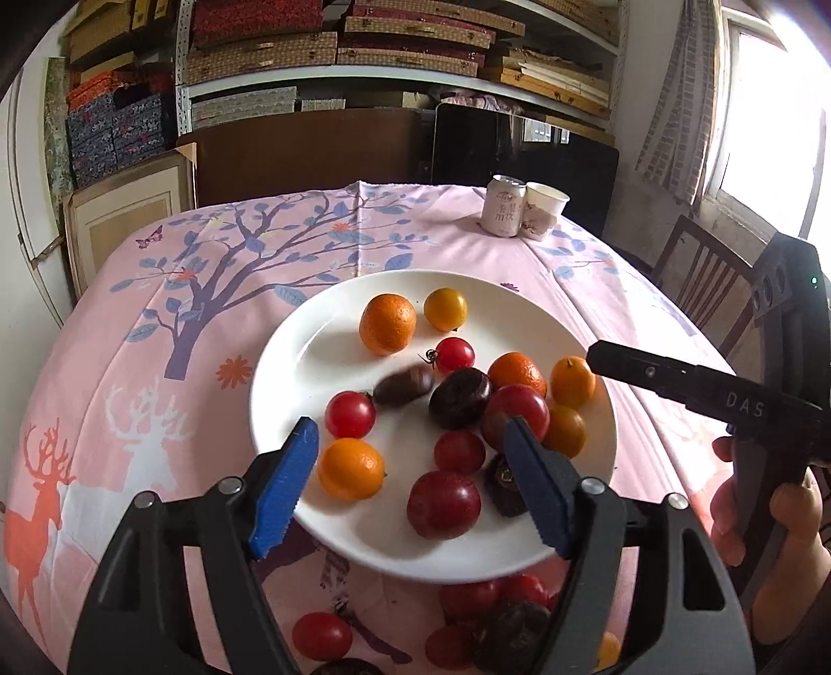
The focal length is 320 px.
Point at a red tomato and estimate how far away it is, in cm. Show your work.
Position in the image: (350, 411)
Endpoints: (325, 415), (375, 415)
Span in the image = 375 - 325 = 50 px
Real span ~ 3.1 cm
Depth = focal length * real span / span in the image = 320 * 3.1 / 50 = 19.8 cm
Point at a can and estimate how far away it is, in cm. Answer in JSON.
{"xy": [503, 207], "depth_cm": 44.3}
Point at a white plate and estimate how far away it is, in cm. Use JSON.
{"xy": [316, 357], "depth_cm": 23.5}
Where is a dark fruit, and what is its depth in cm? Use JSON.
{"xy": [445, 502], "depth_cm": 14.3}
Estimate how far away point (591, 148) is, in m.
1.091
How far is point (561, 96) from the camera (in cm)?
95.8
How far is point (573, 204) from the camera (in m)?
1.250
